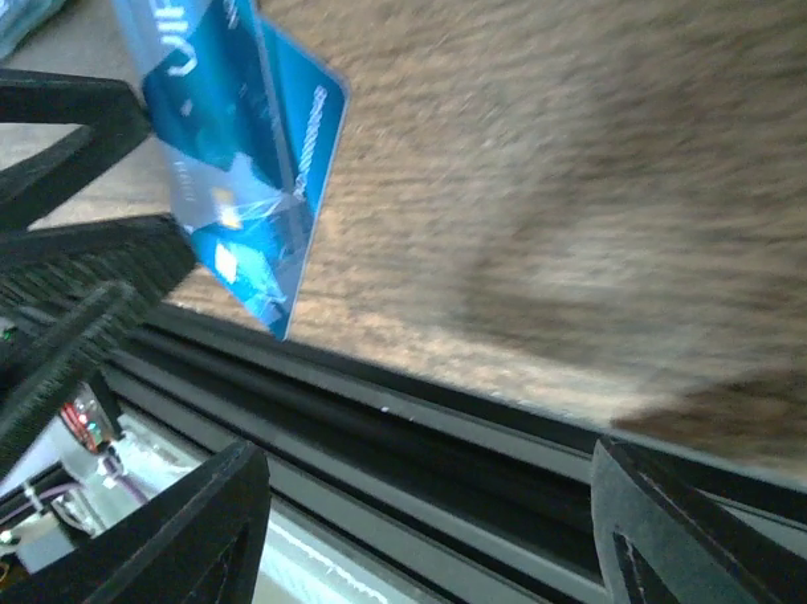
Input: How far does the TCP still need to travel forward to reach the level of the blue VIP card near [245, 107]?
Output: Close to 46 mm.
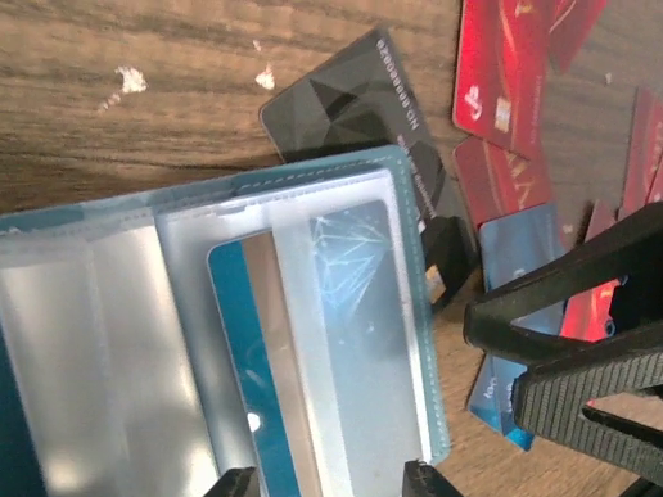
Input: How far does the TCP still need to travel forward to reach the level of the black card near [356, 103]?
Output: Close to 80 mm.
